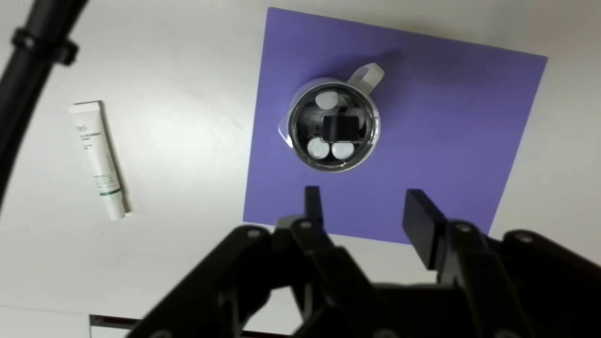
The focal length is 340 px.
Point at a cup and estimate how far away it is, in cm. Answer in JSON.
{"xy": [299, 130], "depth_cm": 32.2}
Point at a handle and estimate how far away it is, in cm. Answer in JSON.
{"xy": [368, 75], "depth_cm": 31.9}
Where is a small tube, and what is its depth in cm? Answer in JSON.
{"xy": [84, 111], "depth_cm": 39.7}
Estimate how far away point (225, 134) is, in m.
0.42
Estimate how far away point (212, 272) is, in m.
0.10
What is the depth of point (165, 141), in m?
0.42
